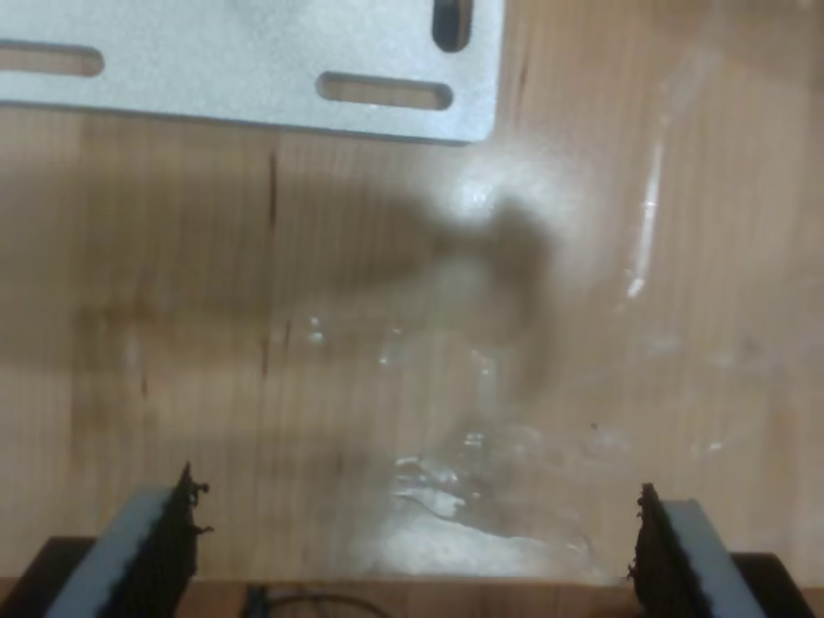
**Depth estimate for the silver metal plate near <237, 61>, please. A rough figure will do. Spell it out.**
eighteen centimetres

